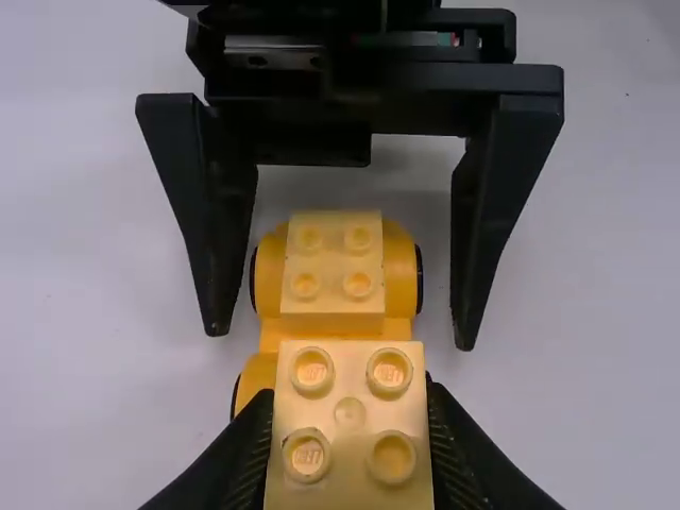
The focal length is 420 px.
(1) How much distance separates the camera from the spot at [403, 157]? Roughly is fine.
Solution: The depth is 8 inches.
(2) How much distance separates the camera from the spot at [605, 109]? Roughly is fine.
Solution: The depth is 9 inches.
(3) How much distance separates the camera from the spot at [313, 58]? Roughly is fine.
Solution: The depth is 5 inches.
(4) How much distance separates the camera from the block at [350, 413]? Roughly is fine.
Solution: The depth is 3 inches.
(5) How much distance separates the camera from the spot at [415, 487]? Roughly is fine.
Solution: The depth is 3 inches.
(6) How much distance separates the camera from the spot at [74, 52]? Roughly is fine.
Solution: The depth is 10 inches.
